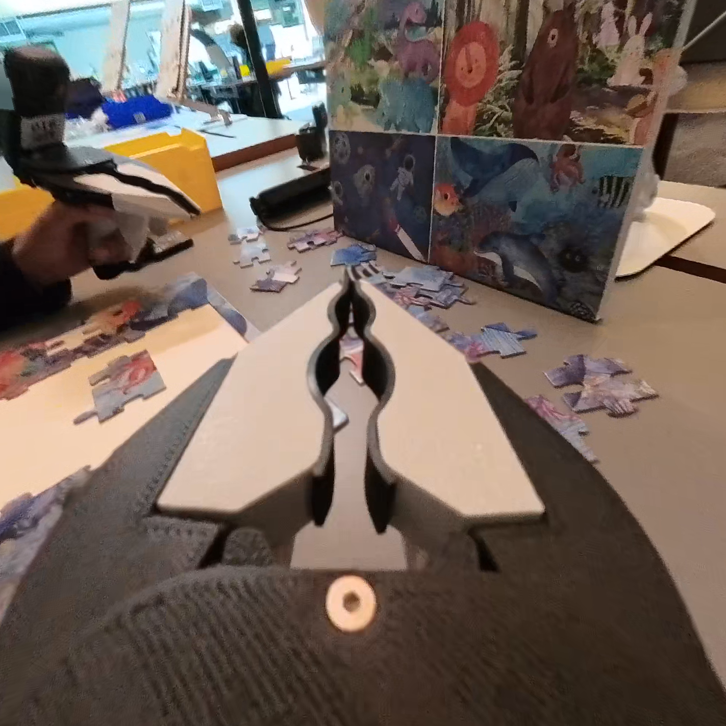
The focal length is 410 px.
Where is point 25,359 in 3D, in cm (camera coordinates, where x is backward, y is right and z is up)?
(-36.5, -30.4, 0.7)

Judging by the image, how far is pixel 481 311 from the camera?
1.022 ft

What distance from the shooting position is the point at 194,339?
34.4 cm

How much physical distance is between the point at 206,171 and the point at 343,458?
52.8 centimetres

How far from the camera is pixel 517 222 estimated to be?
0.959 ft

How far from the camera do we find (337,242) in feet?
1.471

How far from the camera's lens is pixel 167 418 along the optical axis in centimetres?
8.1

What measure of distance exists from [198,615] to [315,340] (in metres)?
0.061

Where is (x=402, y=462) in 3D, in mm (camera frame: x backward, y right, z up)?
(-74, 7, -17)

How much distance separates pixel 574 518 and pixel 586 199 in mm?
247

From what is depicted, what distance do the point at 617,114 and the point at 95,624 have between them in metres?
0.296

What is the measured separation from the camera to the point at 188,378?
0.306 m

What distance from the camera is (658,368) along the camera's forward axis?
0.243m

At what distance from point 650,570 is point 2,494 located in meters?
0.319

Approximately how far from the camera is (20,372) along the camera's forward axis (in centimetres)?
34.9

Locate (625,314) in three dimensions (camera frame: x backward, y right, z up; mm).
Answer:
(-284, 180, 37)

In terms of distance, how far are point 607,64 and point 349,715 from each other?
0.293 meters

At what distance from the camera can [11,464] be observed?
10.56 inches
